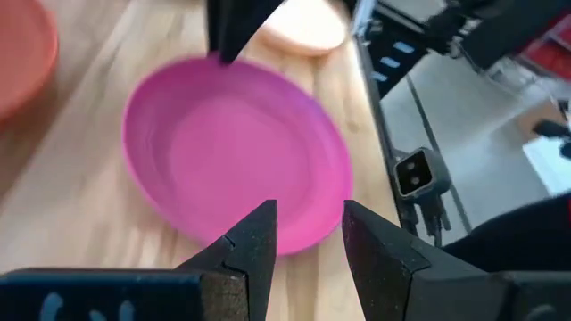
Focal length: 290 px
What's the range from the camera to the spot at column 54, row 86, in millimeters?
214 mm
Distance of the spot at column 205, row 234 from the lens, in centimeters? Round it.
19 cm
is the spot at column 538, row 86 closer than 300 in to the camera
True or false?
true
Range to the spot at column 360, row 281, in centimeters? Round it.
9 cm
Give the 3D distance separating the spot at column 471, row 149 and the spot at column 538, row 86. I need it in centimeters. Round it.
187 cm
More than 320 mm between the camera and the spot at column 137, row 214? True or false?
false
